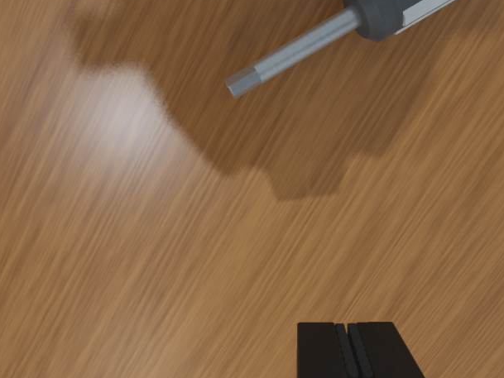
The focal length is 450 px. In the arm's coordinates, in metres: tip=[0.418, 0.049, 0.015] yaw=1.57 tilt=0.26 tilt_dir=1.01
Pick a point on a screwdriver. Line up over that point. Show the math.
Screwdriver: at (359, 14)
Going straight down, the gripper lands at: (269, 212)
Gap right in the picture ≈ 0.026 m
Gap up in the picture ≈ 0.072 m
Picture right, in the arm's axes = (cos(yaw), sin(yaw)) = (cos(1.57), sin(1.57)) = (0.001, 1.000)
Picture up, in the arm's axes = (-sin(yaw), cos(yaw)) = (-1.000, 0.001)
Move = gap right × picture right + gap up × picture up = 0.026 × (0.001, 1.000) + 0.072 × (-1.000, 0.001) = (-0.072, 0.026) m
Target = tip + move = (0.418, 0.049) + (-0.072, 0.026) = (0.346, 0.075) m
Length of the move = √((-0.072)² + 0.026²) = 0.077 m
Lined up before the move (within 0.02 m)? 0.077 ≥ 0.02, so no
